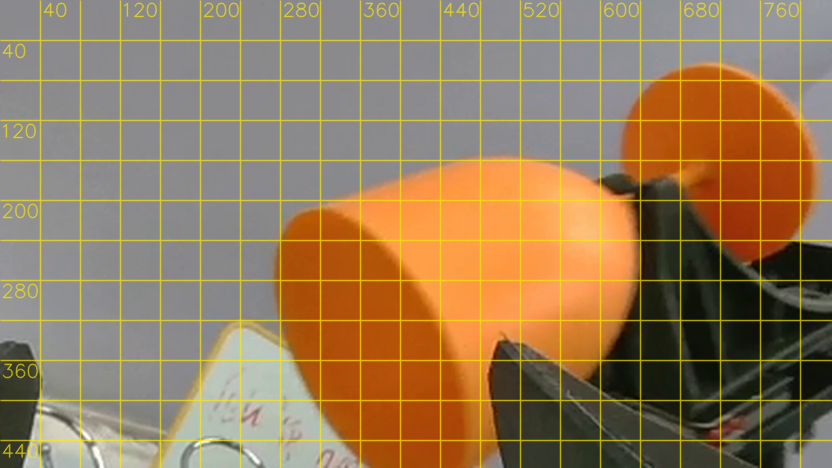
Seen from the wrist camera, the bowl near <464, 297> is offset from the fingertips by 0.047 m right.
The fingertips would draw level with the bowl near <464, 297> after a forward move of 0.042 m.
